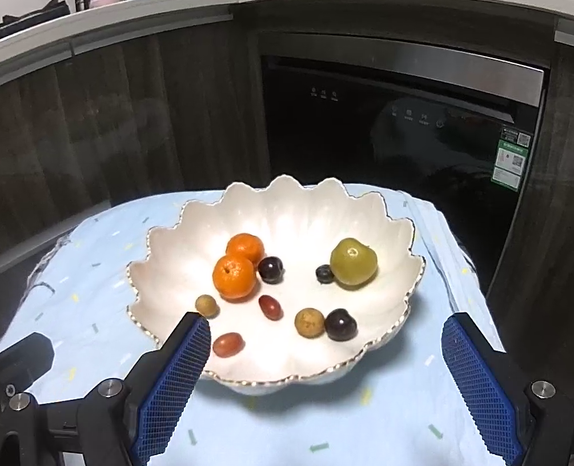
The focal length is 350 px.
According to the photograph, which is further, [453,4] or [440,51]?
[440,51]

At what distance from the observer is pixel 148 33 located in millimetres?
574

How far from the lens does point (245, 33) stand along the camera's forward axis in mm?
708

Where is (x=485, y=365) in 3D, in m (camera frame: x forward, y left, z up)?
(0.079, -0.052, -0.036)

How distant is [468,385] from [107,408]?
0.320 ft

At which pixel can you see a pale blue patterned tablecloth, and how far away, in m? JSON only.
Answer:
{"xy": [321, 446], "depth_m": 0.235}

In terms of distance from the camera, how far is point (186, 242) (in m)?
0.406

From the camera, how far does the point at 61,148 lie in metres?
0.568

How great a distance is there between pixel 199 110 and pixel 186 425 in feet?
2.118

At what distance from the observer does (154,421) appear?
7.4 centimetres

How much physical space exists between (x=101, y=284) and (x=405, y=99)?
50.5 cm

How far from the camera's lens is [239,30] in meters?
0.693

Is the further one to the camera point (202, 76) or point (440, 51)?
point (202, 76)

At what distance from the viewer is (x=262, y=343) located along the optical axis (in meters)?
0.318

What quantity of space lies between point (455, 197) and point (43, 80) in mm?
742

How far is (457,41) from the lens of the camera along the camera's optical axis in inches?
14.86

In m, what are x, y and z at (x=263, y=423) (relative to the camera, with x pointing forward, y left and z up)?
(0.257, 0.022, -0.155)
